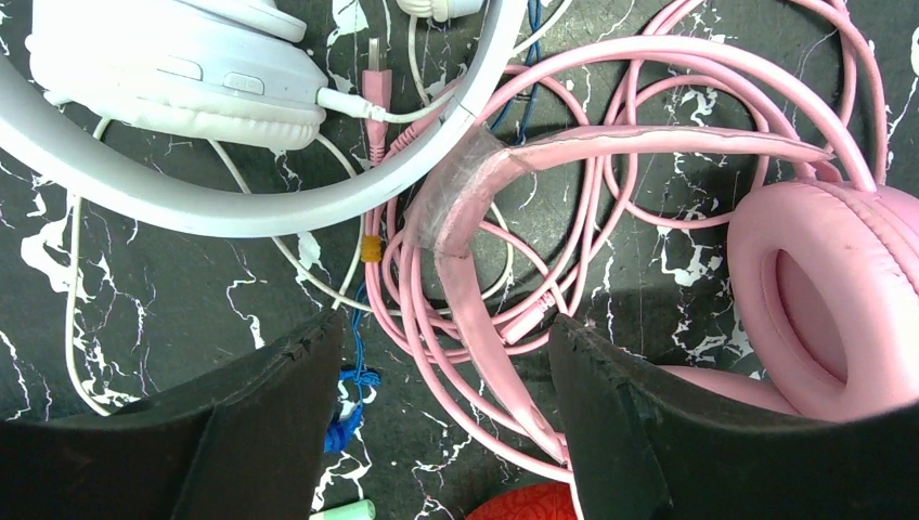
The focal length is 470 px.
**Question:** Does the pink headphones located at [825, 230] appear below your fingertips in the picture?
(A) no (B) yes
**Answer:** (A) no

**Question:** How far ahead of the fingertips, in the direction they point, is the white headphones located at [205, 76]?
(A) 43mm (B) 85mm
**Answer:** (A) 43mm

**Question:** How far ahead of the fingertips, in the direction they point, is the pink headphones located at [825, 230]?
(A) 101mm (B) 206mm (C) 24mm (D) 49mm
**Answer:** (C) 24mm

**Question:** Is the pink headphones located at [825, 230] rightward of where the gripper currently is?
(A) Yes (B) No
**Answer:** (A) Yes

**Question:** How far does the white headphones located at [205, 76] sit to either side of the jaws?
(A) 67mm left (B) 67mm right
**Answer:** (A) 67mm left

